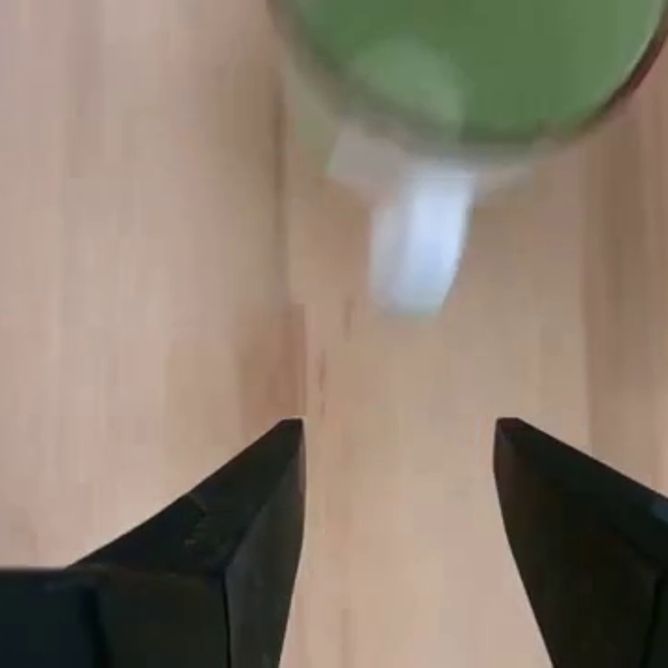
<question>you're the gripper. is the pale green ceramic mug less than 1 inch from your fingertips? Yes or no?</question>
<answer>No.</answer>
